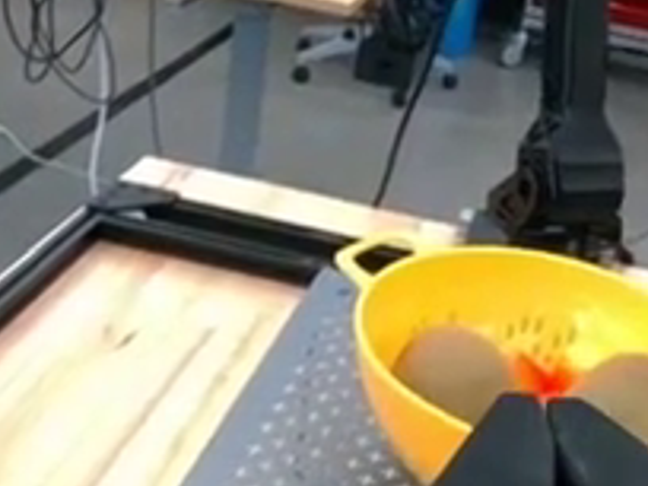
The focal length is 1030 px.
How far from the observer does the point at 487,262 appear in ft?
1.483

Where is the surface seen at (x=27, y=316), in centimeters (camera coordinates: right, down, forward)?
(-21.2, 5.4, 77.8)

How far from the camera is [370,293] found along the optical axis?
40.8 cm

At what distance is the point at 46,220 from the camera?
2772mm

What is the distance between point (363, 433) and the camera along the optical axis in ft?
1.453

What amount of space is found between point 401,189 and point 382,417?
9.159 ft

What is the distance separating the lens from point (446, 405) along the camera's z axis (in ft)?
1.249

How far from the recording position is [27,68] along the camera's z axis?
373.6 cm

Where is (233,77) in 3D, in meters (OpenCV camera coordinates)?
(-0.215, -0.409, 2.621)

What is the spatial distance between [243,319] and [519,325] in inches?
15.11

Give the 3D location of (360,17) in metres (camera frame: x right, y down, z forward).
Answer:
(0.081, -0.459, 2.121)

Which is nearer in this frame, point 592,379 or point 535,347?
point 592,379

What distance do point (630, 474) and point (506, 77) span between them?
14.272 feet

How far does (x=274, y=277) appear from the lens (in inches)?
34.40

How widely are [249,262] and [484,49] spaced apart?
12.934 feet

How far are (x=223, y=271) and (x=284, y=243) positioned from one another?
6.8 centimetres

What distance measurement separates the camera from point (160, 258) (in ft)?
2.877

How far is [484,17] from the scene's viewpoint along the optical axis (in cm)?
470.6

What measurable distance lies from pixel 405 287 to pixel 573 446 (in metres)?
0.340
